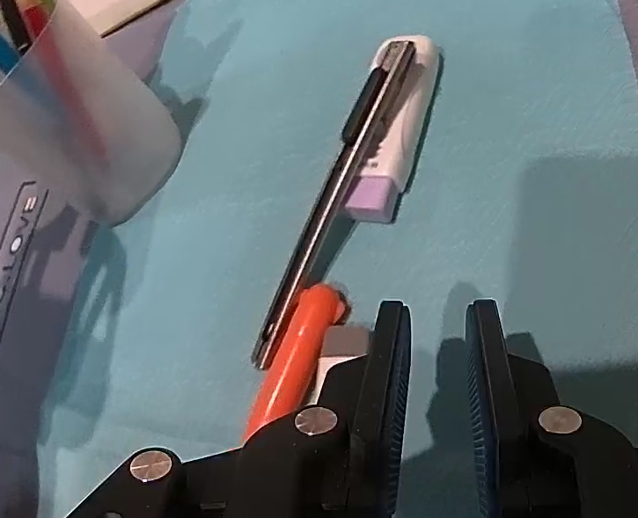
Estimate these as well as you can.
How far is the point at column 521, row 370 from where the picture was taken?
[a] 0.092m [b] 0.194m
a
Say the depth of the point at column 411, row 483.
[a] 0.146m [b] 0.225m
a
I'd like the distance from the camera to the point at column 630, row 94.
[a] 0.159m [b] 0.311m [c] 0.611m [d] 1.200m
a
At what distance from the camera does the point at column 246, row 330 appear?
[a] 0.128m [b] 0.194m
b
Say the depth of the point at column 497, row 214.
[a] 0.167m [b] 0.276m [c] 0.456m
a
